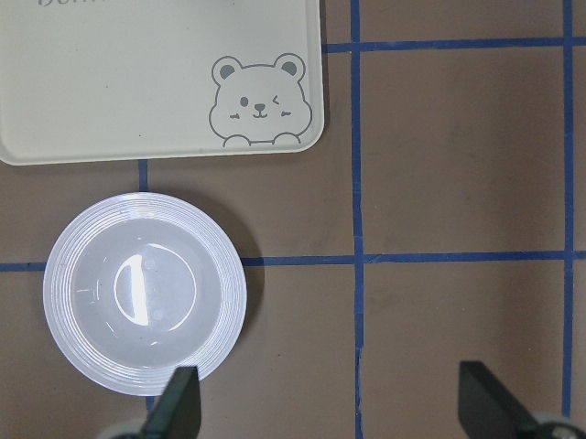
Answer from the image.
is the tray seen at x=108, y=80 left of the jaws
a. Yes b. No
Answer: a
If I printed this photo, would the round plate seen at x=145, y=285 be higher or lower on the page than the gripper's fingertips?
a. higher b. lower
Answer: a
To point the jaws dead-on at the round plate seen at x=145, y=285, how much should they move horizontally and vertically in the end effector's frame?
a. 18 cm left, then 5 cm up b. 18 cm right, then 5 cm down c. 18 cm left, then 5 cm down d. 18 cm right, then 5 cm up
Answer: c
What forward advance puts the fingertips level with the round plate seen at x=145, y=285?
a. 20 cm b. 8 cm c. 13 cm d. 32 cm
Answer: d
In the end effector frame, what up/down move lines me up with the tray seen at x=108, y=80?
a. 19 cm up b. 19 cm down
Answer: a
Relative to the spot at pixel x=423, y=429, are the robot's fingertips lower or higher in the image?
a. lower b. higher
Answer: b
